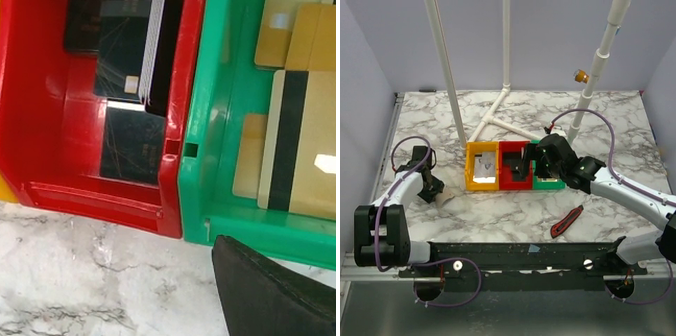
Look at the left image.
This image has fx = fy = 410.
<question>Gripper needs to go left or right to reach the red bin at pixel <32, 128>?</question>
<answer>Left</answer>
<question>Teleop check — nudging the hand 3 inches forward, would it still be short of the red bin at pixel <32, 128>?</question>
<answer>Yep</answer>
